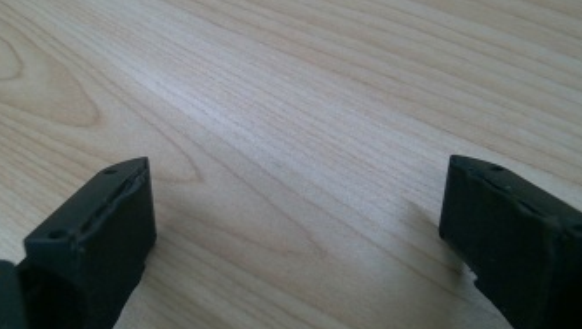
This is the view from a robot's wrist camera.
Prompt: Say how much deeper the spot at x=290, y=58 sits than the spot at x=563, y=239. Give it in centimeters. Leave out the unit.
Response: 7.3

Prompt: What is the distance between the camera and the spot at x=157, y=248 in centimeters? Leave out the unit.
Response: 10.1

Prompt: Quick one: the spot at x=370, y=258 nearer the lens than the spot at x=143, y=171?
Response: no

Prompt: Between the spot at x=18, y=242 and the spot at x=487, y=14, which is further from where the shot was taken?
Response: spot at x=487, y=14

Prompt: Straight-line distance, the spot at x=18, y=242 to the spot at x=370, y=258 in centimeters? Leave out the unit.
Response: 9.5

